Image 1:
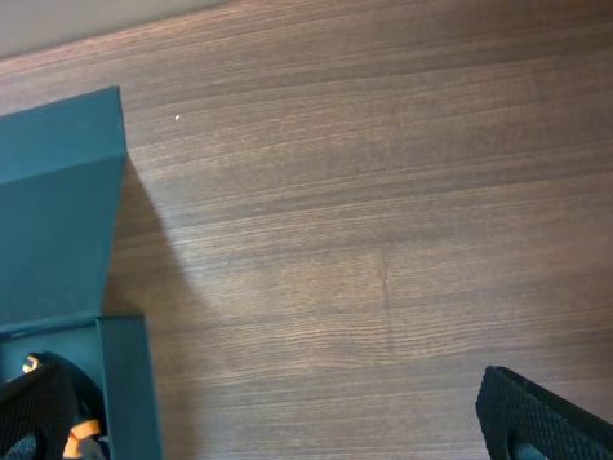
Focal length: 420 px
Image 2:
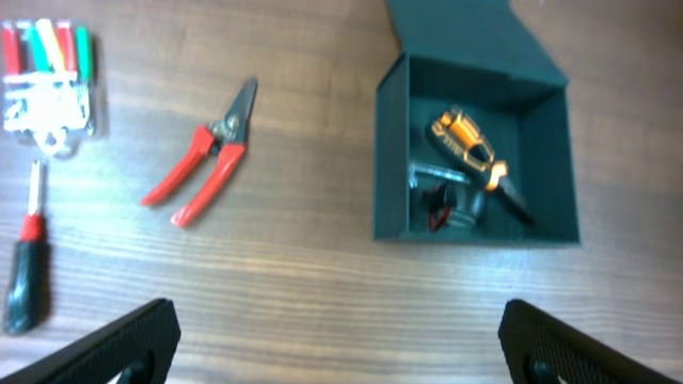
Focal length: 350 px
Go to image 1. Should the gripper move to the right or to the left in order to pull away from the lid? right
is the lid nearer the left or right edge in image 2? right
